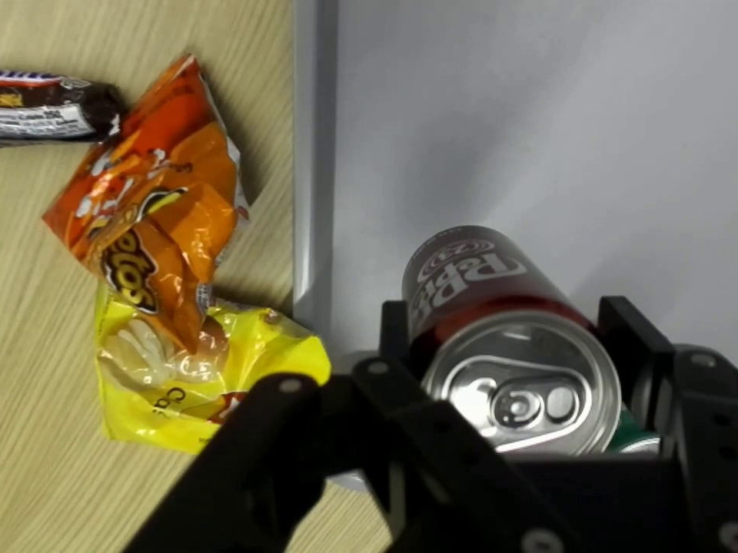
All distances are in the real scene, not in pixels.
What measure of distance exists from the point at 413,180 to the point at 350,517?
249mm

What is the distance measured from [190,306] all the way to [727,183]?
29.9 cm

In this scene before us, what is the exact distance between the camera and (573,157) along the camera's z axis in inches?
11.81

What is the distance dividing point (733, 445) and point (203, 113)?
253 mm

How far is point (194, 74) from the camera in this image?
27.7 centimetres

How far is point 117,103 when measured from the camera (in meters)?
0.286

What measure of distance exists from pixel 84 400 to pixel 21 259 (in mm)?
97

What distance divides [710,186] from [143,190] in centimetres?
29.7

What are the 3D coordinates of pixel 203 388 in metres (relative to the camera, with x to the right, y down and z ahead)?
(-0.091, 0.062, 0.317)

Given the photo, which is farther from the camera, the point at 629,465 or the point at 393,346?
the point at 393,346

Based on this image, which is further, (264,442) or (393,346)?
(393,346)

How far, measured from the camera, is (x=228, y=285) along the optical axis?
13.19 inches

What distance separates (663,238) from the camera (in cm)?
31.7

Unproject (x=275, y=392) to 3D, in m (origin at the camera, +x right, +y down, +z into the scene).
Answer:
(-0.019, 0.023, 0.115)

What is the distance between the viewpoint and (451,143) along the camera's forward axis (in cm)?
29.8

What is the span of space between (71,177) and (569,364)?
0.267 meters

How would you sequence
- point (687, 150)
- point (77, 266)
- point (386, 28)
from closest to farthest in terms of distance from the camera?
point (386, 28), point (687, 150), point (77, 266)

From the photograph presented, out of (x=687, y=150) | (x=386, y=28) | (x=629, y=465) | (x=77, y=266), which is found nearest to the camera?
(x=629, y=465)

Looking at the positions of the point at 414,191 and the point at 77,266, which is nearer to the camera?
the point at 414,191

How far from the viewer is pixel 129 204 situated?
0.835 ft

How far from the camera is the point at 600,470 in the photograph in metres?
0.089

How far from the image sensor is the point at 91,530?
41.0 cm

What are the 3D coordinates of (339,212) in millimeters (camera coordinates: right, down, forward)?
(-16, -36, 314)
